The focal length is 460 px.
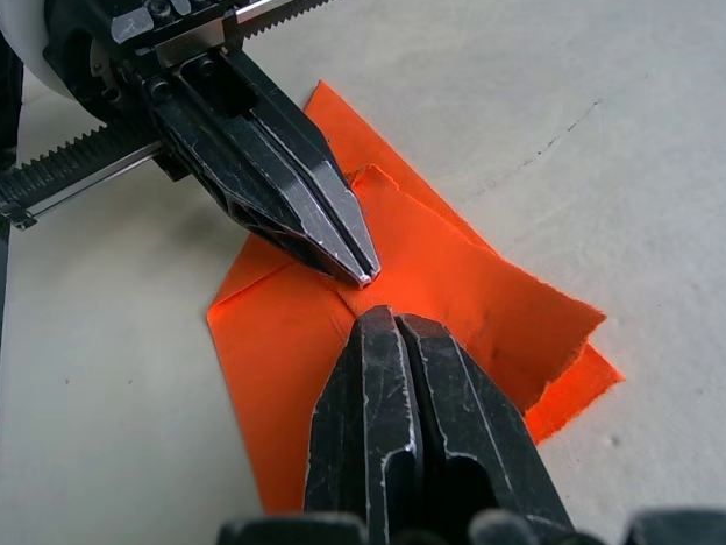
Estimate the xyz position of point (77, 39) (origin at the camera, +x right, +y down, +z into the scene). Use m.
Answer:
(-0.074, -0.061, 0.117)

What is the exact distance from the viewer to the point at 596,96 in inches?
5.19

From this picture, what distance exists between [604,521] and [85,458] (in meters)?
0.124

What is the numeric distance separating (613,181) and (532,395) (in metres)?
0.063

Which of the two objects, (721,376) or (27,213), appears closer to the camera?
(721,376)

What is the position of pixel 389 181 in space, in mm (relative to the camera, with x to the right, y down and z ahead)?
(8, -27, 137)

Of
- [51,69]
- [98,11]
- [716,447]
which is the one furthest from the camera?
[51,69]

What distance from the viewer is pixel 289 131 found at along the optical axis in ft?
0.385

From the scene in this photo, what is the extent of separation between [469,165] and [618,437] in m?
0.080

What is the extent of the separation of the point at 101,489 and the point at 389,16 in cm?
19.3

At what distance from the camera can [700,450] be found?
0.269 feet

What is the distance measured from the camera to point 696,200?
0.106 metres

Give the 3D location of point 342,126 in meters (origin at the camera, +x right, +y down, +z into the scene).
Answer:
(-0.007, -0.051, 0.159)

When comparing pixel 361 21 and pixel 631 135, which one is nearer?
pixel 631 135

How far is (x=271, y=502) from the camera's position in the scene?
9.9 cm

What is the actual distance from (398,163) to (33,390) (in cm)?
13.3

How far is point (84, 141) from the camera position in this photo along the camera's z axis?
130 mm

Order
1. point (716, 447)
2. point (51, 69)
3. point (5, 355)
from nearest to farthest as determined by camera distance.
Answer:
point (716, 447)
point (51, 69)
point (5, 355)

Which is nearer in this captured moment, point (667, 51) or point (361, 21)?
point (667, 51)

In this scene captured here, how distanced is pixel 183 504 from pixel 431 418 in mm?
74

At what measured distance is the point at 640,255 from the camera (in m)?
0.104

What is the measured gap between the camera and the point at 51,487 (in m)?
0.119

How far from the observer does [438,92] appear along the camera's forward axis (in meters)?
0.154
